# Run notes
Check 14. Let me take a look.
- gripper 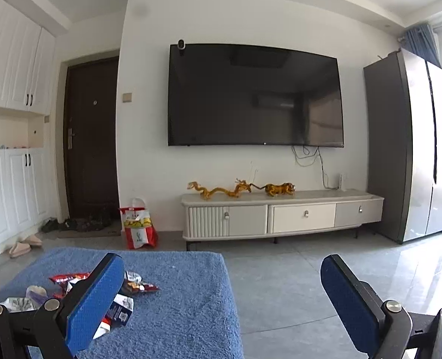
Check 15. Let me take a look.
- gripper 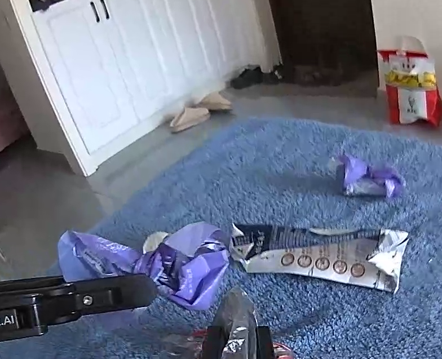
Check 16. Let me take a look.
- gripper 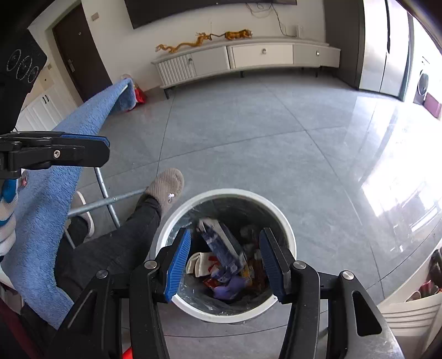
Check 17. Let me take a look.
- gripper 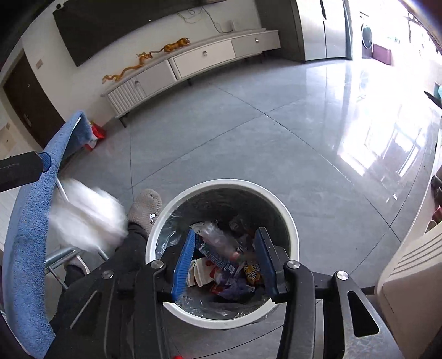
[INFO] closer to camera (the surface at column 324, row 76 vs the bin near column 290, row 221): the bin near column 290, row 221
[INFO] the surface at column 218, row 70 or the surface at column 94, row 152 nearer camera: the surface at column 94, row 152
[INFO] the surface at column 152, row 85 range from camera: 3.8 feet
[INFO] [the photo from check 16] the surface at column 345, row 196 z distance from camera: 1.8 feet
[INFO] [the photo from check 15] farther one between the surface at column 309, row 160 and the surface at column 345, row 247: the surface at column 309, row 160
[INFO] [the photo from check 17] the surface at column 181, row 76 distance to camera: 4.0 feet
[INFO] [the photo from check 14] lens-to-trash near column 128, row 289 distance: 1.3 feet
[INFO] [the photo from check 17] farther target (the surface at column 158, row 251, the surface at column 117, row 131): the surface at column 117, row 131
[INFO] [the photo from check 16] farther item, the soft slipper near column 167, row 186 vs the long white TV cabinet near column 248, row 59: the long white TV cabinet
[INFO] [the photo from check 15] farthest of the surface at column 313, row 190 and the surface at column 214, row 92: the surface at column 214, row 92
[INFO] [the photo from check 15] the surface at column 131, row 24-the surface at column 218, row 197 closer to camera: the surface at column 218, row 197
